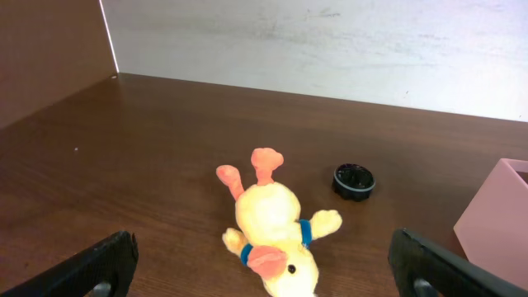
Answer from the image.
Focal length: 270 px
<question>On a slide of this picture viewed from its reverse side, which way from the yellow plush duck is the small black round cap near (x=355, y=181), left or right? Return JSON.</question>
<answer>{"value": "left"}</answer>
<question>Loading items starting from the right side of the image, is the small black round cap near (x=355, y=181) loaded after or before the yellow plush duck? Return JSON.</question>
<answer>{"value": "before"}</answer>
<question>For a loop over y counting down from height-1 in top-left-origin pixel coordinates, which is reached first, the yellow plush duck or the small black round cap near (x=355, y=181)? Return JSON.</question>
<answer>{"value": "the yellow plush duck"}</answer>
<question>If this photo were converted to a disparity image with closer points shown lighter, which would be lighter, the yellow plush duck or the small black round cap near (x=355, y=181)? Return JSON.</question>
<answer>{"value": "the yellow plush duck"}</answer>
